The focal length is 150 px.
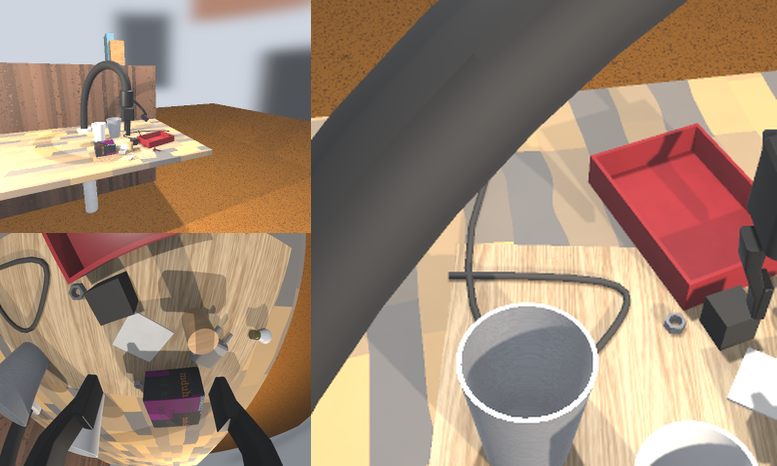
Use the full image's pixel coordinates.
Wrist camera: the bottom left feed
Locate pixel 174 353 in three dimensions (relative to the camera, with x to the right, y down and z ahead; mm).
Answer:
(25, 6, 191)

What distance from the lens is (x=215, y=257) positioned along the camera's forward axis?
0.377 feet

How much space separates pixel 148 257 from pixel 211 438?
535mm

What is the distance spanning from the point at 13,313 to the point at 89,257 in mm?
158

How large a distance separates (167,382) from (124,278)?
0.441 feet

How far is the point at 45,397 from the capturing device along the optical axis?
29.1 centimetres

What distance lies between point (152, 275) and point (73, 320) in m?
0.106

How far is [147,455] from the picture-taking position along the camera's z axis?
615 millimetres

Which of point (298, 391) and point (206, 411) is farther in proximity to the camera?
point (298, 391)

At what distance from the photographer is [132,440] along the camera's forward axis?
0.439 metres

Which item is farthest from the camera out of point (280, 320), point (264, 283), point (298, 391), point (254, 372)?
point (298, 391)

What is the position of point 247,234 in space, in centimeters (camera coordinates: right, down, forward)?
(8.8, -11.0, 9.5)

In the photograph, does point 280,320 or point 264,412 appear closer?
point 280,320

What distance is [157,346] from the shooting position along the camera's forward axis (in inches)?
7.12

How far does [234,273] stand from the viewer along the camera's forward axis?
12.3 cm

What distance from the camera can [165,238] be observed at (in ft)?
0.353

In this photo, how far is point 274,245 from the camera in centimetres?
9.5

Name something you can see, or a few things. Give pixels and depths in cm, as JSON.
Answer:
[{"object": "charger", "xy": [213, 355], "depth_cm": 16.7}, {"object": "bulb", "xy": [261, 335], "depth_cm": 15.1}, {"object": "cylinder", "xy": [199, 331], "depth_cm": 11.9}, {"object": "block", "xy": [113, 299], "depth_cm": 11.2}, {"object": "nut", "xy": [74, 294], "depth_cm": 13.7}, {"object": "box", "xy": [174, 396], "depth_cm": 17.2}]
